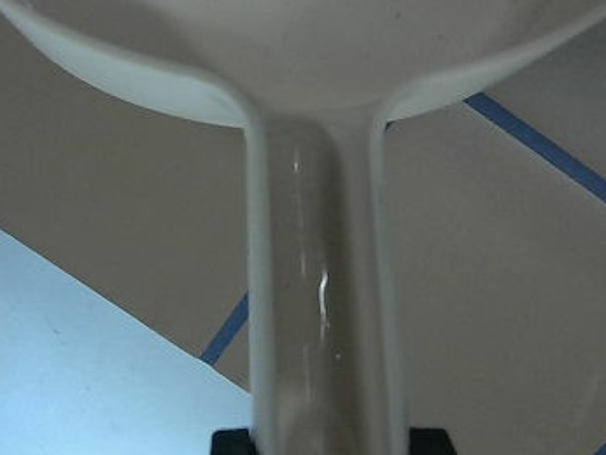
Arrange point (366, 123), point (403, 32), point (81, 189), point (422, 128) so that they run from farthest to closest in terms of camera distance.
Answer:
point (81, 189), point (422, 128), point (403, 32), point (366, 123)

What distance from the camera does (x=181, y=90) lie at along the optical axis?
160 mm

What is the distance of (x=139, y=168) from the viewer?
481 millimetres

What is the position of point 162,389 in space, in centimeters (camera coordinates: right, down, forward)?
(-24.1, 27.6, 138.9)

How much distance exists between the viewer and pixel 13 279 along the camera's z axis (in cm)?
134.5

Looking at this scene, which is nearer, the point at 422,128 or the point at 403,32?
the point at 403,32

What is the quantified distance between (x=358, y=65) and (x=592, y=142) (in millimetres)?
269

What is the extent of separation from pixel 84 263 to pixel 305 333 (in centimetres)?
38.9

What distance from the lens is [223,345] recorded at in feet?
1.700

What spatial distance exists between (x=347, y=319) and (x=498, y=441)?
0.419 meters

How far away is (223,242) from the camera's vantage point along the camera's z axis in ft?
1.615

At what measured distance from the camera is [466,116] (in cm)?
45.3

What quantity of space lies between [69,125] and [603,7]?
0.355 meters

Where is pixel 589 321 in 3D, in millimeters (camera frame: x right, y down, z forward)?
(169, 55, 491)

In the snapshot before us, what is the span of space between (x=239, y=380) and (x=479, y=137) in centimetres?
21.7

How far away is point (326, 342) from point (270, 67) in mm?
101

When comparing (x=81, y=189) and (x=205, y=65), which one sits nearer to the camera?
(x=205, y=65)

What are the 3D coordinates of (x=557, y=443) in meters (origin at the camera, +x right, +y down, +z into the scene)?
(0.160, 0.136, 0.526)

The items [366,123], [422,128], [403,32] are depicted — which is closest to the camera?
[366,123]

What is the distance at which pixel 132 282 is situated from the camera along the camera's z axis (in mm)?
510

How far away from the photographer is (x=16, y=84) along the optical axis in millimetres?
470

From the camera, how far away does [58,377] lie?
1.412 m

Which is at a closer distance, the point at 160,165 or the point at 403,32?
the point at 403,32
